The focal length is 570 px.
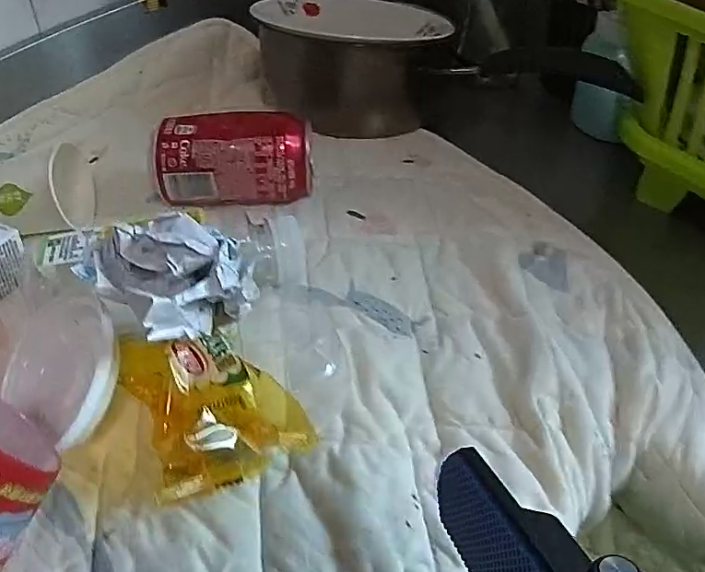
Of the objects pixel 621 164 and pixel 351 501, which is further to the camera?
pixel 621 164

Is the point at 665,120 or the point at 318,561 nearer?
the point at 318,561

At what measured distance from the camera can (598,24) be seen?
470 mm

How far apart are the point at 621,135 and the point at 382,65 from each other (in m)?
0.206

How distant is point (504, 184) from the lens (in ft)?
1.450

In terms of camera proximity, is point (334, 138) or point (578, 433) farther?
point (334, 138)

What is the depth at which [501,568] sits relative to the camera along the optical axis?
0.302ft

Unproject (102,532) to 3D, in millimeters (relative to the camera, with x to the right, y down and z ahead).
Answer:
(-111, 116, 227)

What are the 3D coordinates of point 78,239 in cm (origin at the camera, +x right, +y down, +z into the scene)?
(-15.5, -2.7, 29.6)

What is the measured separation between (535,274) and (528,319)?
4.6 centimetres

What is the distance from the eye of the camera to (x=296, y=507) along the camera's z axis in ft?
0.804

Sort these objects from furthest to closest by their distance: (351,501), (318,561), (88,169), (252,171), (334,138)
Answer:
(334,138) → (88,169) → (252,171) → (351,501) → (318,561)

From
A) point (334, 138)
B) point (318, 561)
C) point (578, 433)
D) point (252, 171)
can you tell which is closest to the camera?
point (318, 561)

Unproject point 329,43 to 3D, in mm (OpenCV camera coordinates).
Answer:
(-11, -193, 428)

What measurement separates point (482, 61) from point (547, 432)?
309mm

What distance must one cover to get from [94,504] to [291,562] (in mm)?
100

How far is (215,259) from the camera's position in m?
0.234

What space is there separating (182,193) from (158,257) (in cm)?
16.9

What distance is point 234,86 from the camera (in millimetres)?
562

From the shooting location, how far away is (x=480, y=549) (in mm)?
100

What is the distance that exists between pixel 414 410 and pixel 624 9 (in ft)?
1.103

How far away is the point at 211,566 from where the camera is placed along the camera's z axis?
221mm

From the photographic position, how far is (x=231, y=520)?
0.238 metres
